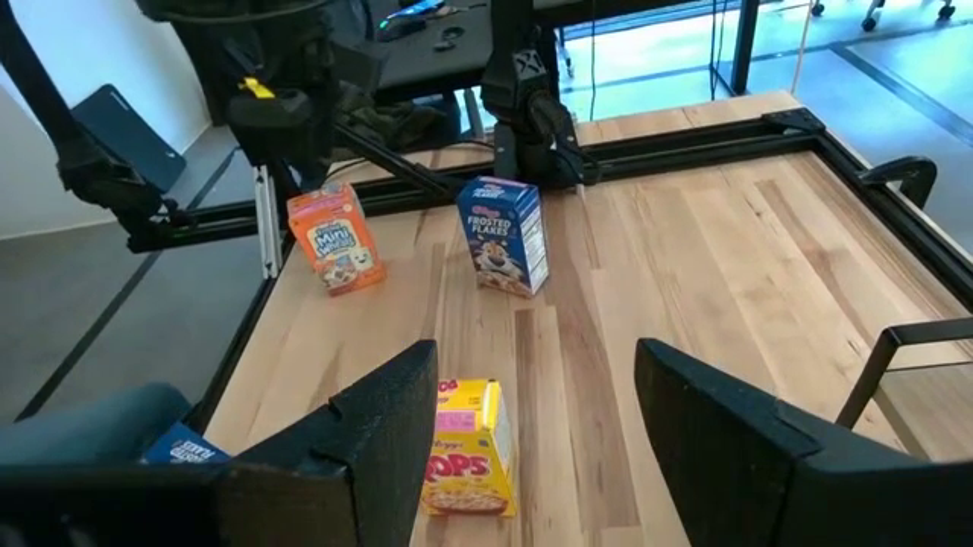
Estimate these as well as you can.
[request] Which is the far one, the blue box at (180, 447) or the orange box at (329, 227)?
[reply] orange box
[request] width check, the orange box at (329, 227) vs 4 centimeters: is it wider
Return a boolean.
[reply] True
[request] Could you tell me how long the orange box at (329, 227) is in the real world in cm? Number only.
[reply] 12.8
